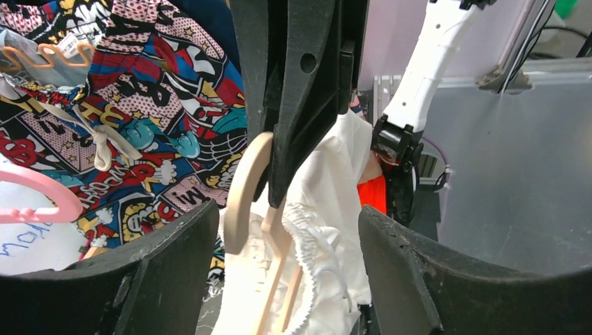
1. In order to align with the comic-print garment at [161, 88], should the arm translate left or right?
For alignment with the comic-print garment at [161, 88], the direction of travel is left.
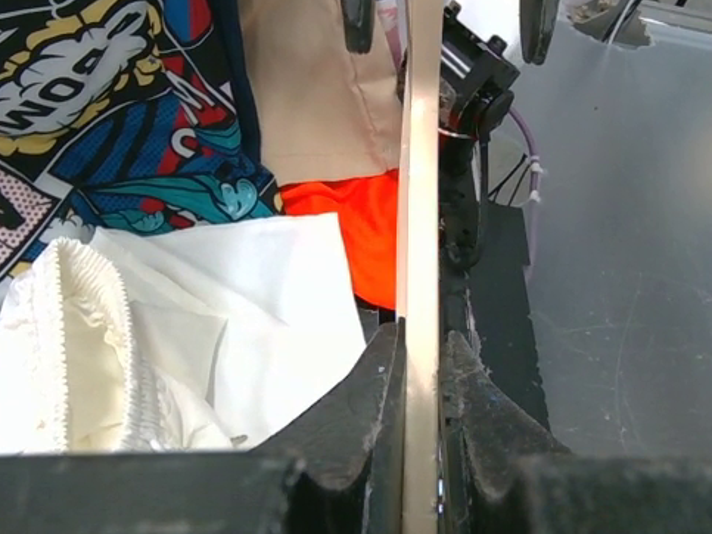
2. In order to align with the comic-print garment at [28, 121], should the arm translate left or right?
For alignment with the comic-print garment at [28, 121], the direction of travel is left.
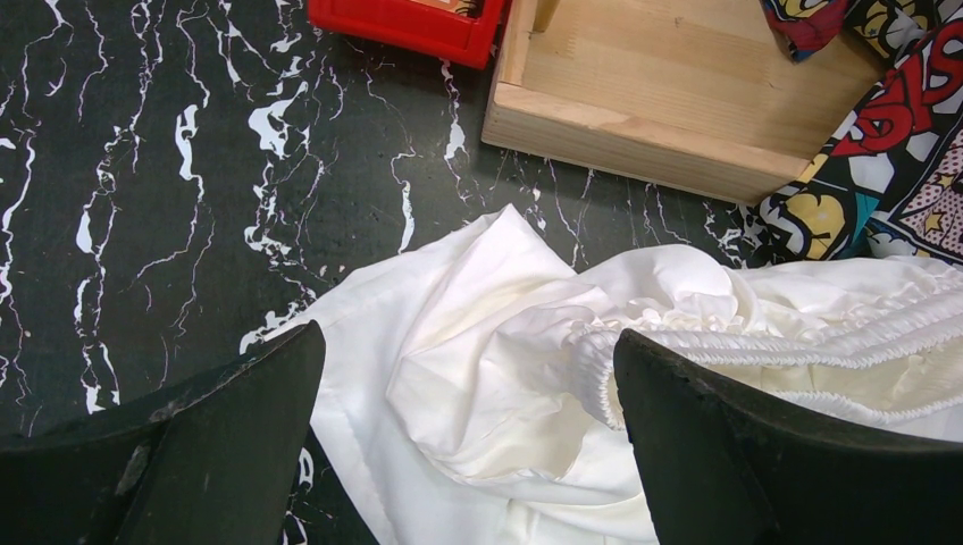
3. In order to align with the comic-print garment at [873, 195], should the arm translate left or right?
For alignment with the comic-print garment at [873, 195], the direction of travel is right.
